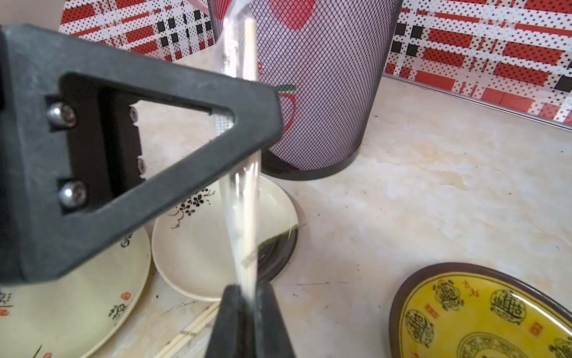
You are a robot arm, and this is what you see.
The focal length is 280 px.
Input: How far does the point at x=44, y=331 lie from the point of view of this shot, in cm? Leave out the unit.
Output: 22.8
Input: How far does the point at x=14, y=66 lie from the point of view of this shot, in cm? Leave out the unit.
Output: 6.5
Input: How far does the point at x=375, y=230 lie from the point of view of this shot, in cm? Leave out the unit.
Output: 32.5
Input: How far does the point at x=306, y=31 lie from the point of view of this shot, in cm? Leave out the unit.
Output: 24.1
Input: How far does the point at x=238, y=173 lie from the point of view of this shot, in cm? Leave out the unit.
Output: 10.3
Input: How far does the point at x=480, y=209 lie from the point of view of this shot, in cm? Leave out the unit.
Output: 35.0
